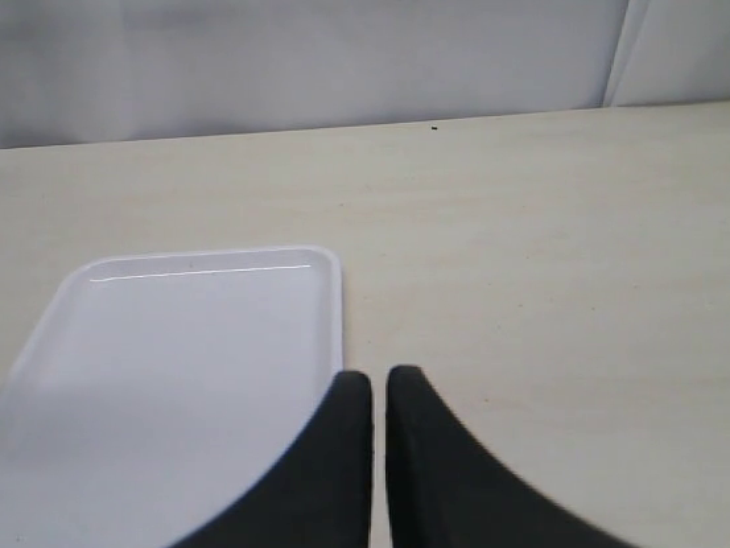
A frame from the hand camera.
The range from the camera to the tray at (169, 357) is 40.3cm.
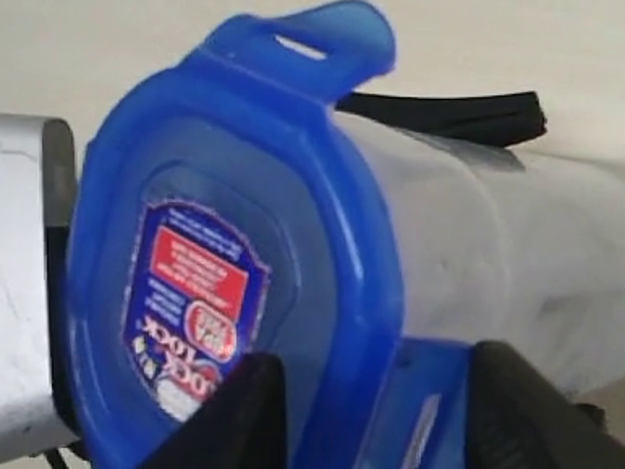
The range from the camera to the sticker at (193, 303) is 13.9cm.
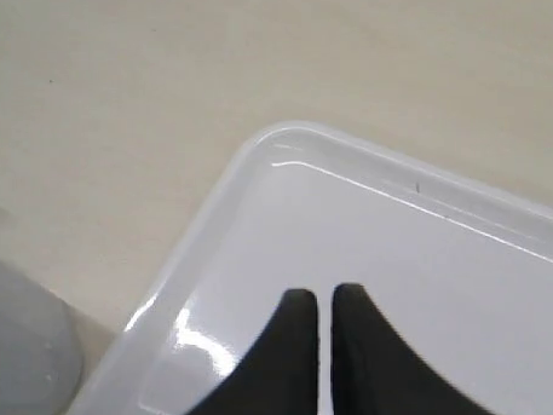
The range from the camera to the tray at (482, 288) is 25.6cm.
